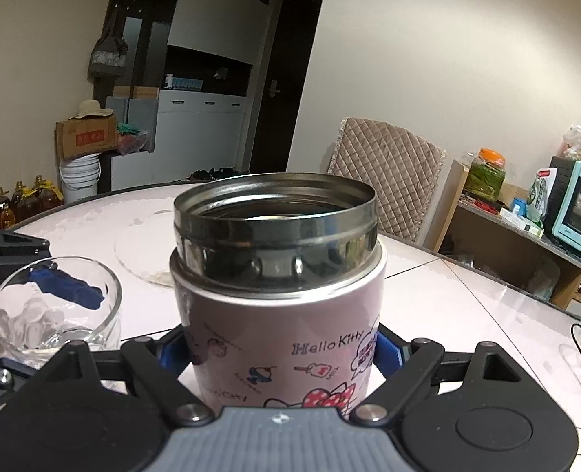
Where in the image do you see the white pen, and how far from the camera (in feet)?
I can't see the white pen here.
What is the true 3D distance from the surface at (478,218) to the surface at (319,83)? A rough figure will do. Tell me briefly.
~3 feet
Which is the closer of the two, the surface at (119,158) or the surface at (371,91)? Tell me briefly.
The surface at (371,91), by the look of it.
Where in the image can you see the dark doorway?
(280,79)
